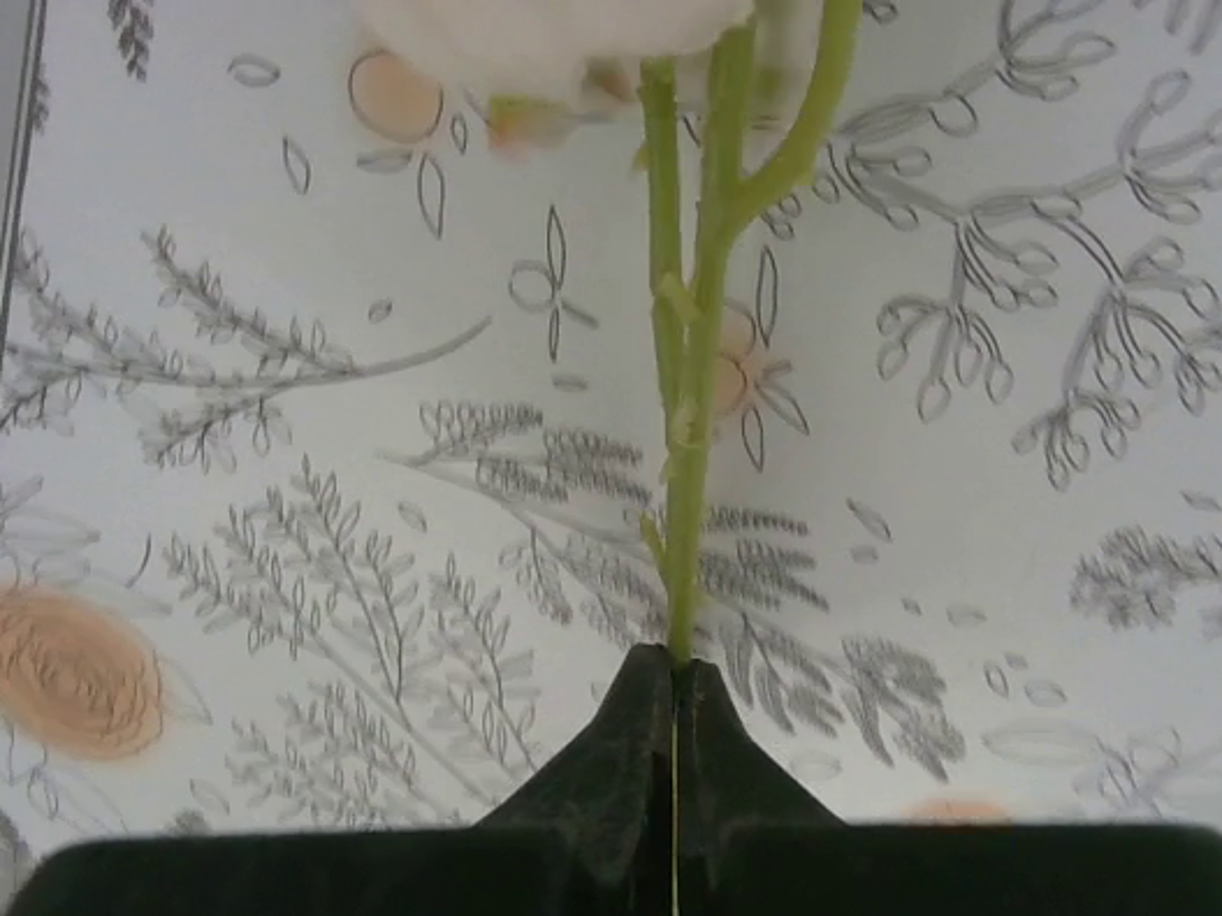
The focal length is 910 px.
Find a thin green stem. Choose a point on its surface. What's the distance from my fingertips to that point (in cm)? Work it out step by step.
Where the fingertips would meet: pixel (675, 673), depth ≈ 14.9 cm
Thin green stem: pixel (659, 75), depth ≈ 11.7 cm
Forward = object depth − fingertip depth = 11.7 − 14.9 = -3.2 cm
Right of the fingertips ≈ -0.2 cm
Down from the fingertips ≈ -8.1 cm
Distance = √(forward² + right² + down²) = √((-3.2)² + (-0.2)² + (-8.1)²) = 8.7 cm
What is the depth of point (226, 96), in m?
0.124
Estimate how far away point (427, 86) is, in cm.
12.1
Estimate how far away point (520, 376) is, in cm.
13.9
